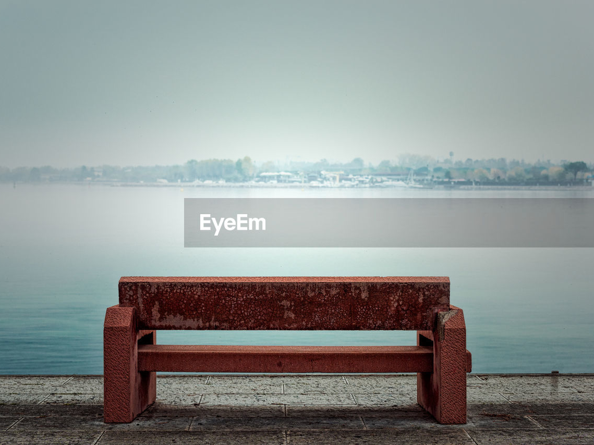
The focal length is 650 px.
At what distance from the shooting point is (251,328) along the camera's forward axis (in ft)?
13.3

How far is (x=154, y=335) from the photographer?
4606 mm

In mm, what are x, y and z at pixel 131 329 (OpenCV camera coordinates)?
(-1015, 656, 3989)

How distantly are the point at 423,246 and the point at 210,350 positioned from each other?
19553 millimetres

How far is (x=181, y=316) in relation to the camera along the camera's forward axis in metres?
4.08

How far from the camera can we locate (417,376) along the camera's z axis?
4537mm

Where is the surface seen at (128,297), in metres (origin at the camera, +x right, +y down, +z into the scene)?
(-1.06, 0.47, 4.10)

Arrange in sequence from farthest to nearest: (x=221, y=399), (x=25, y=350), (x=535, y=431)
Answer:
(x=25, y=350)
(x=221, y=399)
(x=535, y=431)

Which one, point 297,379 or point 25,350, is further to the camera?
point 25,350

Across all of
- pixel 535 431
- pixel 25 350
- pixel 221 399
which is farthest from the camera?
pixel 25 350

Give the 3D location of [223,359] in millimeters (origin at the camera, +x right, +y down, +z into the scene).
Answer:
(-460, 863, 4105)

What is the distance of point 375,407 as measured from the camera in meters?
4.49

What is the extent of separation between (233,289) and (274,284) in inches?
10.2

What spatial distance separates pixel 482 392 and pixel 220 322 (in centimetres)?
216

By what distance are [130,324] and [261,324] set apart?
0.80 meters

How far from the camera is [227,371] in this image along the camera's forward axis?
416 cm

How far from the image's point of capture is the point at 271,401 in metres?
4.67

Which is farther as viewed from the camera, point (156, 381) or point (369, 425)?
point (156, 381)

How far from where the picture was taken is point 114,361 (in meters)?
3.96

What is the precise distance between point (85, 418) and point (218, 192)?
1738 inches

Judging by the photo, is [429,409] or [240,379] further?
[240,379]

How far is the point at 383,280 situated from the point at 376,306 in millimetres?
174

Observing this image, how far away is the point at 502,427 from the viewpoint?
4045 millimetres
